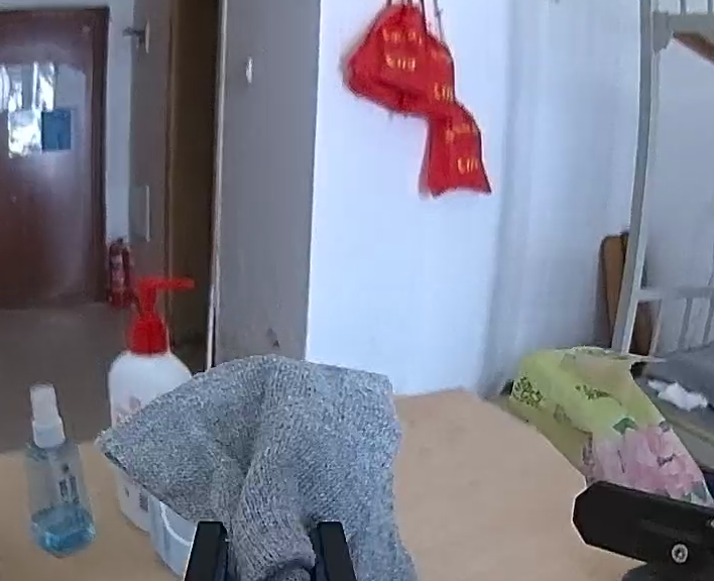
What's the range from the camera to the point at (450, 113)? (in metres)

1.84 m.

How far into the scene is the point at (7, 42), counting from the camera? (in metres)

3.32 m.

Please estimate how far the point at (231, 169) lies from the point at (659, 497). (in metres)

2.28 m.

Report the depth value at the point at (552, 530). (in metres)

0.49 m.

So how far is the point at (552, 530) from the point at (450, 113)? (in metres)

1.54 m.

please estimate depth for the point at (659, 497)
(in metres)

0.15 m.

